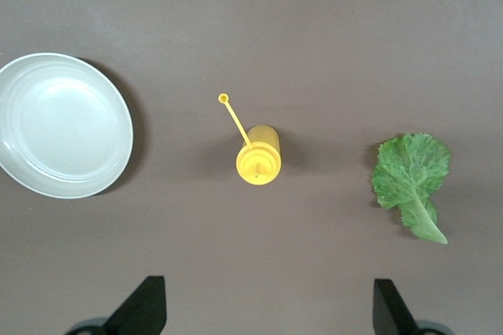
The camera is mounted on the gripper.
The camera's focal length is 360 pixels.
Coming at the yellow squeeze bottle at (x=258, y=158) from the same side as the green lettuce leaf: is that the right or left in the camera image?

right

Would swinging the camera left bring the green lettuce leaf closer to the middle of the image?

no

